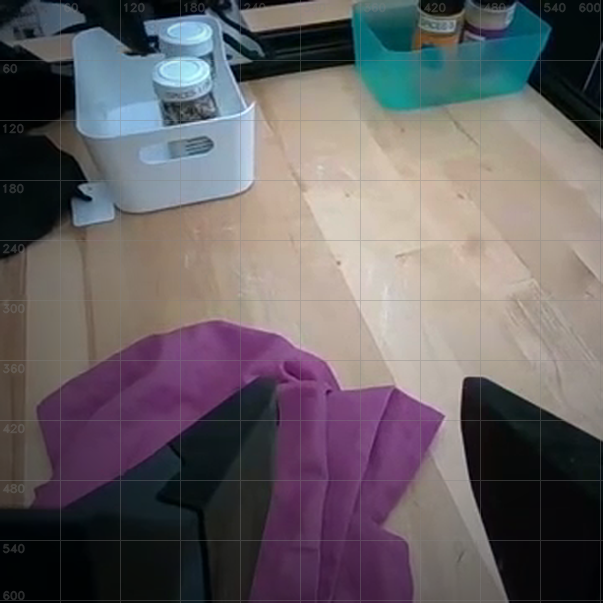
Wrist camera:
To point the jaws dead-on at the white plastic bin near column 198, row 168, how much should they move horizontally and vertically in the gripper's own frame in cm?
left 11.2 / up 0.4
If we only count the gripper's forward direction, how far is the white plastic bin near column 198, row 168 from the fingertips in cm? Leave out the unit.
36.5
